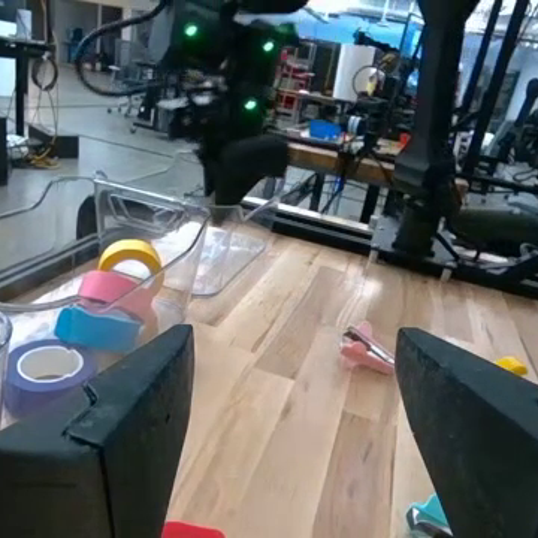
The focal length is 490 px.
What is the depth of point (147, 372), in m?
0.08
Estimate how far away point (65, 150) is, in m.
4.64
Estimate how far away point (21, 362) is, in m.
0.33
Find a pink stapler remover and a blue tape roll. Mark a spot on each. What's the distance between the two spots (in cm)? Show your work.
Pink stapler remover: at (365, 353), depth ~ 45.5 cm
Blue tape roll: at (50, 365), depth ~ 33.5 cm
Difference across the image ~ 24.6 cm
Depth difference = 45.5 - 33.5 = 12.0 cm
Straight-line distance = sqrt(difference across the image**2 + depth difference**2) = sqrt(24.6**2 + 12.0**2) = 27.4 cm
